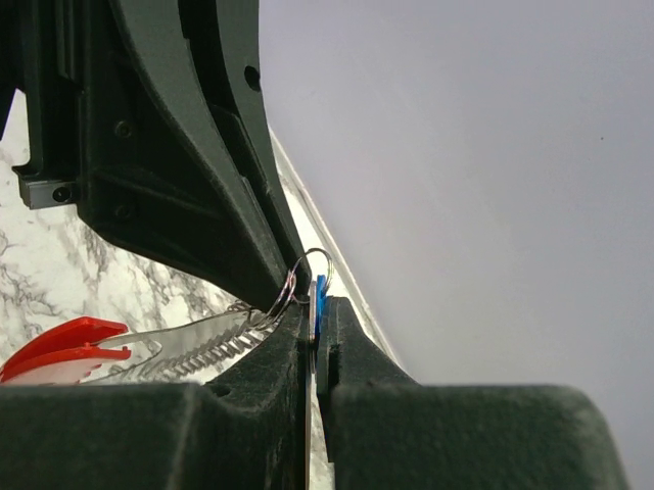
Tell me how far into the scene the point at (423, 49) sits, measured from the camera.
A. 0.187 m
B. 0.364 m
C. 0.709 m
C.

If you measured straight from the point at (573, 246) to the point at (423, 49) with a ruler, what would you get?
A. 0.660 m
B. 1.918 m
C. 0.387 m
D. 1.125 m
C.

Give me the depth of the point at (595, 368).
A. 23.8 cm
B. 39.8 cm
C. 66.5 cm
C.

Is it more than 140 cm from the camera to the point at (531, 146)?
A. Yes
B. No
B.

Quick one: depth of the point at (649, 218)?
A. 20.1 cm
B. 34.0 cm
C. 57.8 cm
C.

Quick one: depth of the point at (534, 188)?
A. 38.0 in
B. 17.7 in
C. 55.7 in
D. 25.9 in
D.

